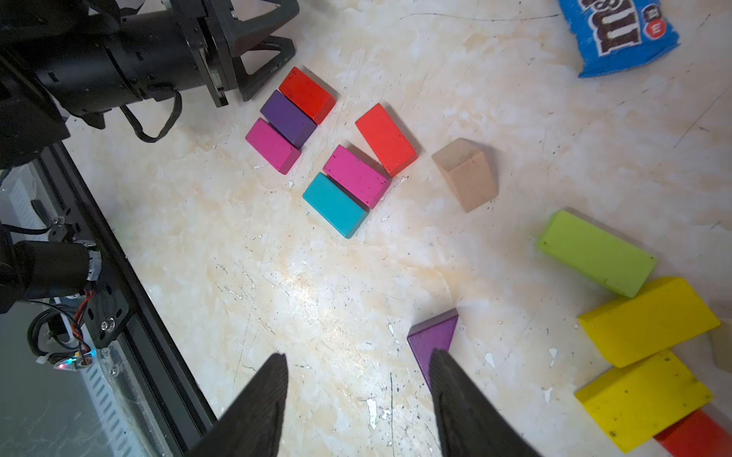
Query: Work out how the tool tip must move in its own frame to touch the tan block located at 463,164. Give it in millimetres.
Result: right by 80 mm, up by 35 mm, forward by 132 mm
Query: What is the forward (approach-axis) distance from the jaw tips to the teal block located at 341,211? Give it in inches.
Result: 6.0 in
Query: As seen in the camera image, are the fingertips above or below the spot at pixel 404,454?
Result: above
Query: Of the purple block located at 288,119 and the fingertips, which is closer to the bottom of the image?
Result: the fingertips
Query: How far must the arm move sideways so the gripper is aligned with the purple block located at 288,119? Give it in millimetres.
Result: left by 74 mm
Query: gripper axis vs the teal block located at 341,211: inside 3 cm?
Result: yes
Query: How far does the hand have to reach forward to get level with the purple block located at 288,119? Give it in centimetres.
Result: 22.0 cm
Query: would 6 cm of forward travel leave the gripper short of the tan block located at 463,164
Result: yes
